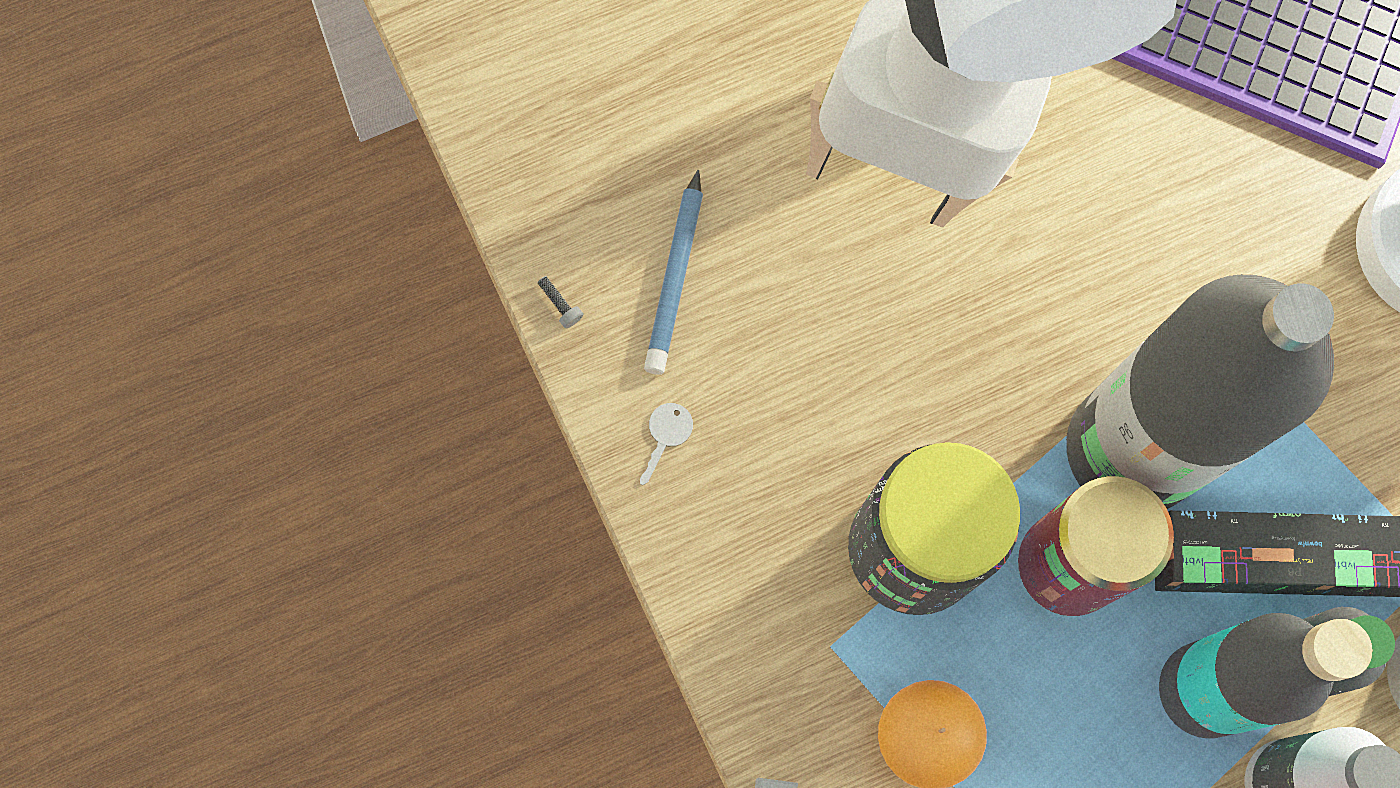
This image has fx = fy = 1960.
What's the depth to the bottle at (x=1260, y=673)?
About 1.06 m.
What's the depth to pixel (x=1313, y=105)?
About 1.30 m.
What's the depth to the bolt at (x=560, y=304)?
About 1.25 m.
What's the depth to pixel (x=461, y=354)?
About 2.07 m.
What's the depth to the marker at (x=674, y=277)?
About 1.25 m.
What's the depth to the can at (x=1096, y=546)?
About 1.11 m.
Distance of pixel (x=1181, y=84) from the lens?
About 1.31 m.
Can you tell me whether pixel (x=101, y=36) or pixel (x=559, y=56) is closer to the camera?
Pixel (x=559, y=56).
